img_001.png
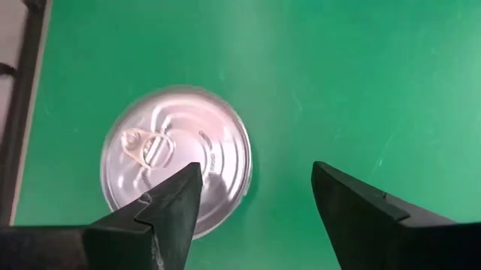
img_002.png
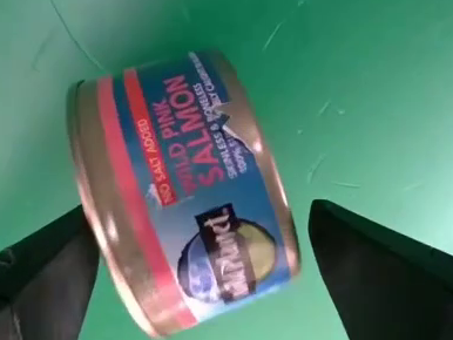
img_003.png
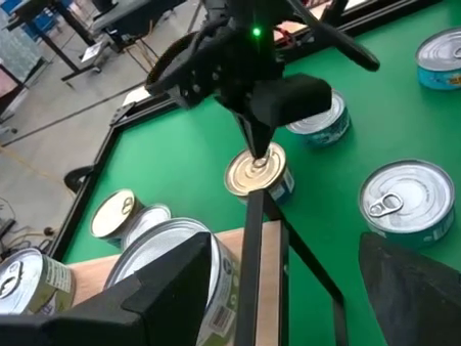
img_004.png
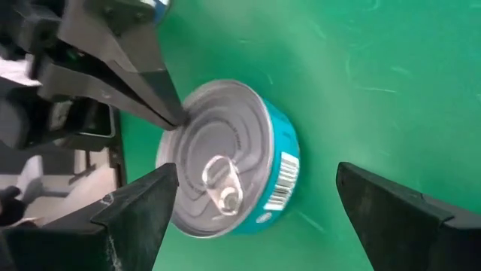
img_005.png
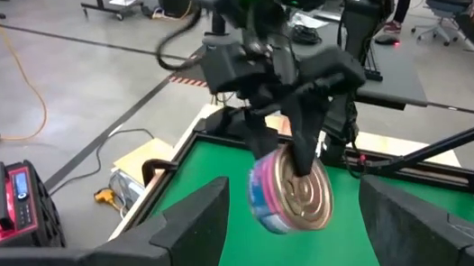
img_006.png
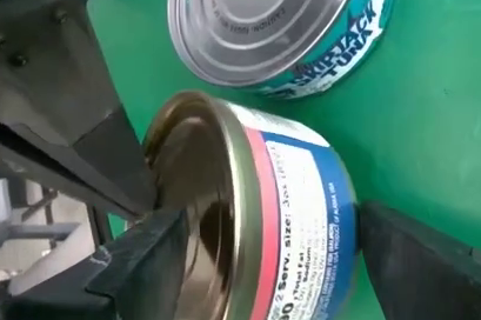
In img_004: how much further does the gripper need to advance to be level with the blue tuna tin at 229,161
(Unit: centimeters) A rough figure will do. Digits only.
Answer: 2
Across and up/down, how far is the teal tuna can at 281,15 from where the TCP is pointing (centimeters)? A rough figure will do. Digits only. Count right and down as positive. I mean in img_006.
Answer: [+0, -5]
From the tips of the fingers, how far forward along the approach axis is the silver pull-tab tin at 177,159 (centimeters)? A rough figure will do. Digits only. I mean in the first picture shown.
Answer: 3
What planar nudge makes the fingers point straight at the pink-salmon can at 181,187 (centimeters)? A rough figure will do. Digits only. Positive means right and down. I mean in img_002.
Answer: [-1, -2]
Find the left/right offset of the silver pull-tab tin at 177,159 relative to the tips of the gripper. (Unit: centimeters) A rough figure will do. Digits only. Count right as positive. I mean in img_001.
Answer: -5
